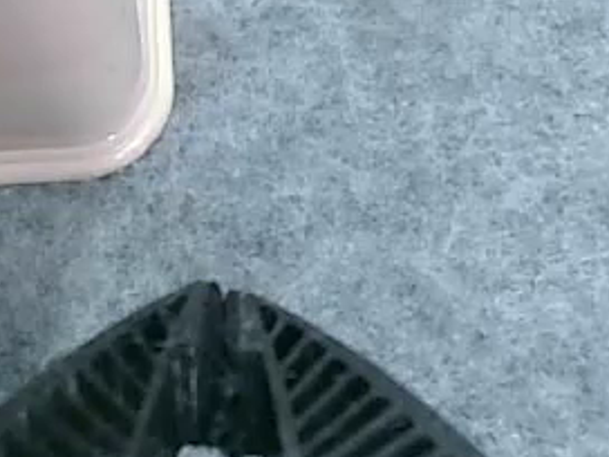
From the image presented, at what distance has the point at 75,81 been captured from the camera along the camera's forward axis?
0.164 m

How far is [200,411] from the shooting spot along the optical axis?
0.117 m

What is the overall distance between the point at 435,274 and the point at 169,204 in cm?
5.0

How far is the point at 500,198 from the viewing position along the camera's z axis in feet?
0.615

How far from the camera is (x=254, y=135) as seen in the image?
0.192 metres

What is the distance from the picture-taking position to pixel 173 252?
0.601 ft

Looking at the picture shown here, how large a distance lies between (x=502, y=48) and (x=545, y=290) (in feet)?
0.167

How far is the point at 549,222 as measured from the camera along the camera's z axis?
18.6 cm

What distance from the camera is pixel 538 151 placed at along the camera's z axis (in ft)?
0.628

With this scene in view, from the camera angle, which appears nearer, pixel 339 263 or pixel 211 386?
pixel 211 386

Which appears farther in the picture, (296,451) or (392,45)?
(392,45)

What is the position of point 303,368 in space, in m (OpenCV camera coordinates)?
(0.000, 0.015, 0.115)

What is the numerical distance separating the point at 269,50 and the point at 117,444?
0.376 feet

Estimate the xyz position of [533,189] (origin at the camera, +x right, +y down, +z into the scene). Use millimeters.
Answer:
(43, -7, 188)

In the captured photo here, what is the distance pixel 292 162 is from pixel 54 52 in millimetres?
54

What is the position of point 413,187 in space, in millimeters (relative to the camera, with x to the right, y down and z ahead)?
(20, -8, 188)

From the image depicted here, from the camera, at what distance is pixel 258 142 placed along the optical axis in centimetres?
19.2

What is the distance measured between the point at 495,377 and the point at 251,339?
70 mm

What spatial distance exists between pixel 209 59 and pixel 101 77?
0.036 metres

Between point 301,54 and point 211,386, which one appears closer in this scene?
point 211,386

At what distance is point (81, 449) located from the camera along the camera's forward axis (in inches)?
3.87
